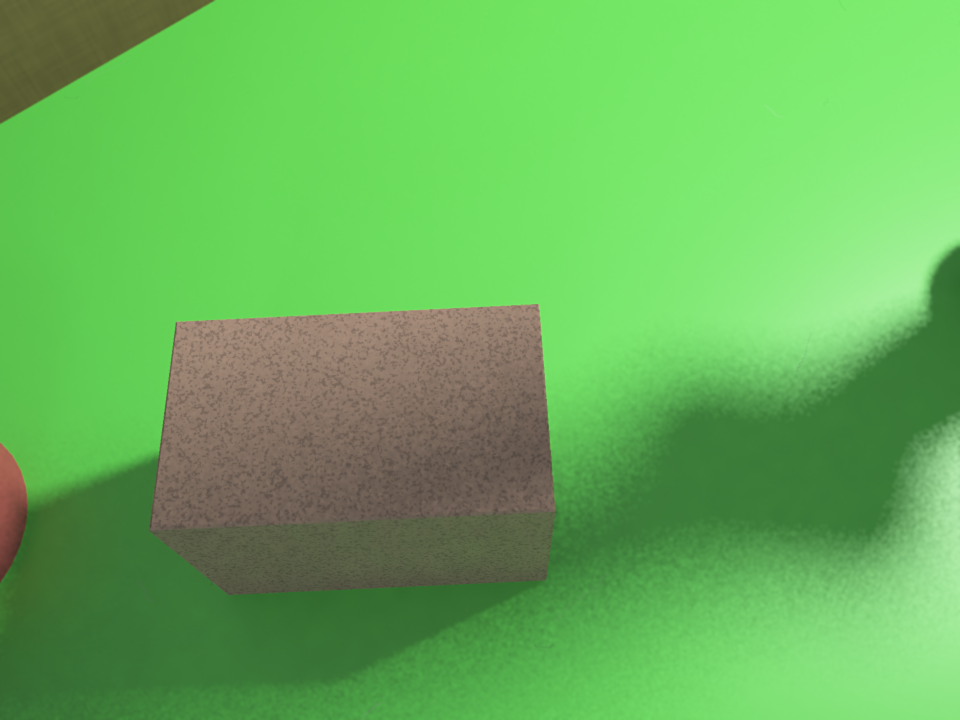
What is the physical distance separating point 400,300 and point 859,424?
194 mm

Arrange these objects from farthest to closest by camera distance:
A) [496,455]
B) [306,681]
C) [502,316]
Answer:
1. [306,681]
2. [502,316]
3. [496,455]

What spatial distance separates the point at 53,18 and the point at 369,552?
0.543m

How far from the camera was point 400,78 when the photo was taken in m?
0.453

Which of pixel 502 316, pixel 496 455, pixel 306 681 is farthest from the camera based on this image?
pixel 306 681

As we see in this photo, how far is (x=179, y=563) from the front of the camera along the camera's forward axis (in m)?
0.346

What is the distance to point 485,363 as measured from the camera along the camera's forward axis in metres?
0.286

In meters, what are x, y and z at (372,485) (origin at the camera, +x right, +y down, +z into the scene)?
(-0.032, 0.037, 0.269)

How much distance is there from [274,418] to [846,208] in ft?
0.903

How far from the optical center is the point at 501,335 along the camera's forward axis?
290 mm

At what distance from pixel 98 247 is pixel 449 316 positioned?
0.672 ft

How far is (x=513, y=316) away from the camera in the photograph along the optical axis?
0.293 m

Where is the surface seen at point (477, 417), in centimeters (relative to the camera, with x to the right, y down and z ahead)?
(-0.1, 1.7, 27.7)

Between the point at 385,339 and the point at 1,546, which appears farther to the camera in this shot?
the point at 1,546

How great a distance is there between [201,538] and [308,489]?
3.7 centimetres

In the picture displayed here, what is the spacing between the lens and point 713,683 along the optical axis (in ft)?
1.053

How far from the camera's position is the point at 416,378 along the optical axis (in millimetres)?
284

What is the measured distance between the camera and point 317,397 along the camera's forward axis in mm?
282

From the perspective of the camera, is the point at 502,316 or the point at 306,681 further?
the point at 306,681

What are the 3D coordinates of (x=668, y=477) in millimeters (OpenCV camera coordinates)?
(73, 46, 356)

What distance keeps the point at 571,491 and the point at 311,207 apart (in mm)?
177

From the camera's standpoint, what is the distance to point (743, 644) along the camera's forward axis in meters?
0.327

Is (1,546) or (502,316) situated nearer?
(502,316)
